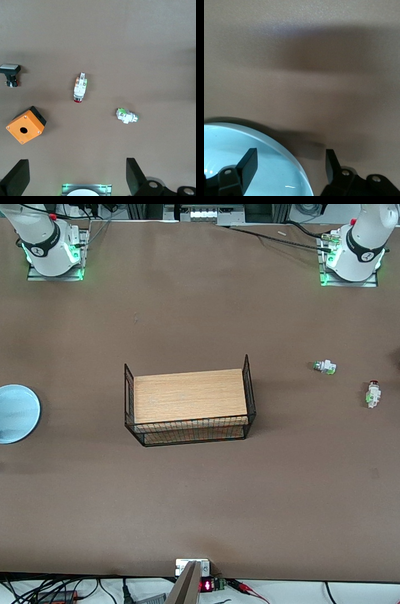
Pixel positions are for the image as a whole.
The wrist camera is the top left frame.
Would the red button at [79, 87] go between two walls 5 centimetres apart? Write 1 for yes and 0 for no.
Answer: 1
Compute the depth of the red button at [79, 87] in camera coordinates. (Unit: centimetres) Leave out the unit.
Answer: 44.6
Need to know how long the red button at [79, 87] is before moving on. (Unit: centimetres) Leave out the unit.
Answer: 8.3
